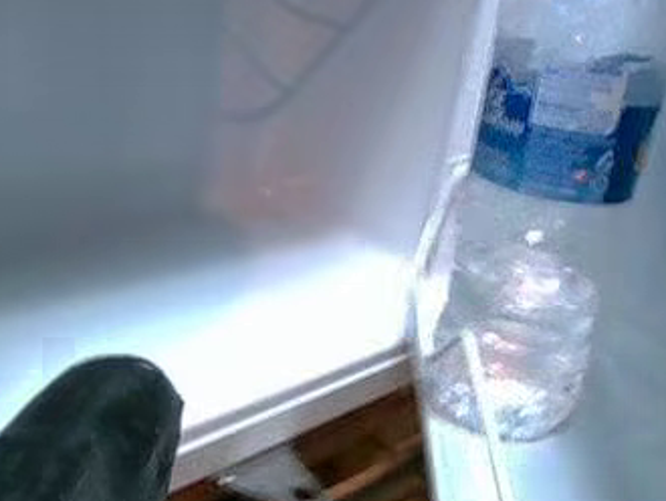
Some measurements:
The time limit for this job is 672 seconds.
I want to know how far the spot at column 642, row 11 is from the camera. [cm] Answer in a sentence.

The spot at column 642, row 11 lies at roughly 25.2 centimetres from the camera.

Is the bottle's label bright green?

No, the label is blue.

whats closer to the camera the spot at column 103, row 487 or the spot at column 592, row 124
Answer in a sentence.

Between the spot at column 103, row 487 and the spot at column 592, row 124, the one more in the foreground is the spot at column 103, row 487.

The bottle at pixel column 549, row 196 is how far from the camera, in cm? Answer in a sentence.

From where the picture was taken, the bottle at pixel column 549, row 196 is about 27.2 centimetres away.

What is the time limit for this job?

The time limit is 672 seconds.

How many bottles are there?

There is one bottle.

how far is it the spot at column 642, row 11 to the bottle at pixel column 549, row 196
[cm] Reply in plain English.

Straight-line distance, the spot at column 642, row 11 to the bottle at pixel column 549, row 196: 6.2 centimetres.

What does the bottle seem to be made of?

Clear plastic.

